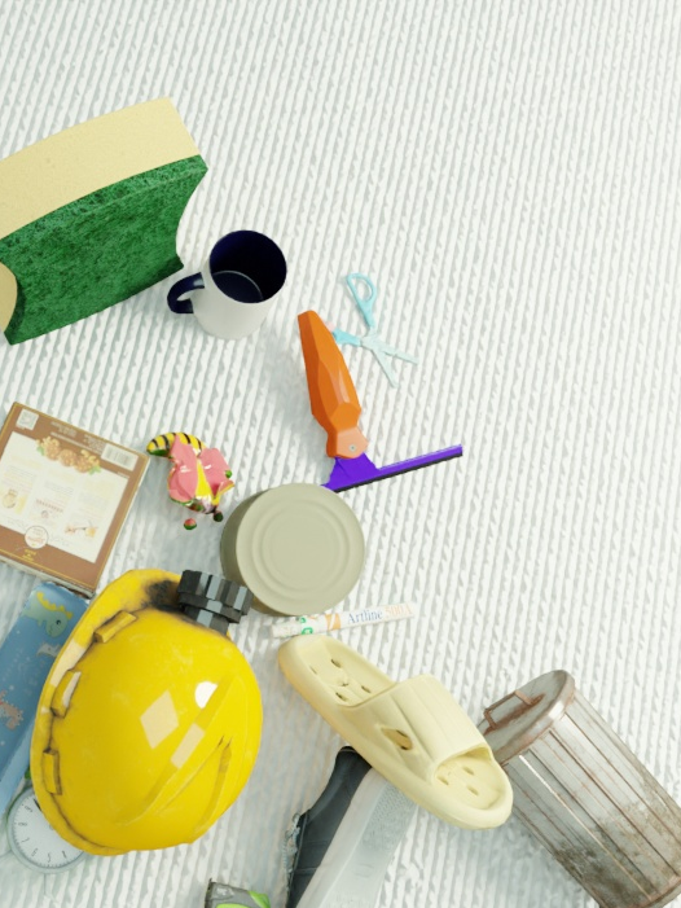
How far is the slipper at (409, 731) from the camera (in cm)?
105.5
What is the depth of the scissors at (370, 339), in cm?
124.9
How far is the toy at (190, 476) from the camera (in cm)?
115.5
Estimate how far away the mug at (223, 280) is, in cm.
118.2
